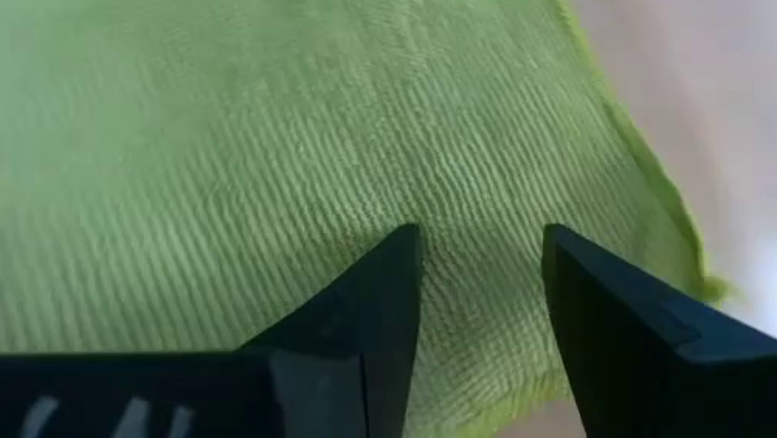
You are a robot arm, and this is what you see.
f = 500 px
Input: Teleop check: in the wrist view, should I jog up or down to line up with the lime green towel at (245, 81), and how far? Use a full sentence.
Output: The TCP, moving up or down in the tool frame to center on the lime green towel at (245, 81), needs to go 32 mm up.
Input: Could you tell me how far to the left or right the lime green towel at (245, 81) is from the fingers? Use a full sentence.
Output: To line the gripper up with the lime green towel at (245, 81), it needs to move 55 mm left.
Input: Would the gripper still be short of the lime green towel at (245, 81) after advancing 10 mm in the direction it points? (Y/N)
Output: Y.
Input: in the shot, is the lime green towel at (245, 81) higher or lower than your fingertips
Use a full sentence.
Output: The lime green towel at (245, 81) is higher in the shot.
